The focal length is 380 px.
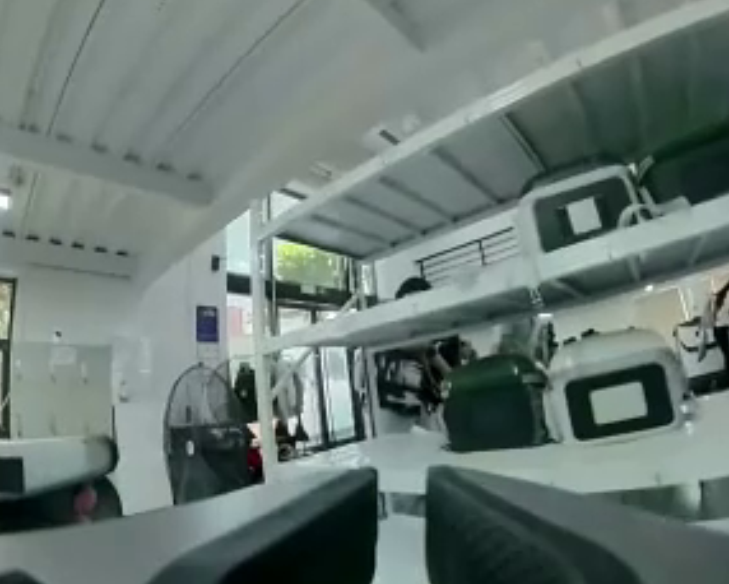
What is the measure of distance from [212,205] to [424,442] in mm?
2383

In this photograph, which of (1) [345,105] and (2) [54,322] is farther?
(2) [54,322]

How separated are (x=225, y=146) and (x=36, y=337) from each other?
254.3 centimetres

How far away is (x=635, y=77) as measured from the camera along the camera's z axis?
2.395 ft

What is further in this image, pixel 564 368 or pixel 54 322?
pixel 54 322

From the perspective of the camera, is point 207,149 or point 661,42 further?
point 207,149

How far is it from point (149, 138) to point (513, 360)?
2.508 m

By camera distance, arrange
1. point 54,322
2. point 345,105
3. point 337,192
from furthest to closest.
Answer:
1. point 54,322
2. point 345,105
3. point 337,192

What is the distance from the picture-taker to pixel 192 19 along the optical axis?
1.477m

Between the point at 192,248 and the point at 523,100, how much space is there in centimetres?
329.6

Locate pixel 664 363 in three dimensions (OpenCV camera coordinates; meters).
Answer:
(0.656, 0.164, 0.701)

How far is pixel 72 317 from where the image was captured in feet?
10.819

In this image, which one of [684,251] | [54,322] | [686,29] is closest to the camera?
[686,29]

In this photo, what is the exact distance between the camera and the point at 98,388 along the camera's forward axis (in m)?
3.162

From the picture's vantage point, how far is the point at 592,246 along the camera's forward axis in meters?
0.662

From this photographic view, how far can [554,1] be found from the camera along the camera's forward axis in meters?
1.283

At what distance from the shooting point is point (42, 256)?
323.4 cm

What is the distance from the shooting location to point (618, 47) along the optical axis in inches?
25.06

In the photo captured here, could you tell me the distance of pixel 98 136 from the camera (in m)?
2.116

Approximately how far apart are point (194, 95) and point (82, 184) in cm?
141.3

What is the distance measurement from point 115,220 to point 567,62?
3735 mm

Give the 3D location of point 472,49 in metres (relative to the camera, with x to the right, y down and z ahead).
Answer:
(0.486, -1.112, 1.528)

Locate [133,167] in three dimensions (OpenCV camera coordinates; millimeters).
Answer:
(-1638, -864, 2430)
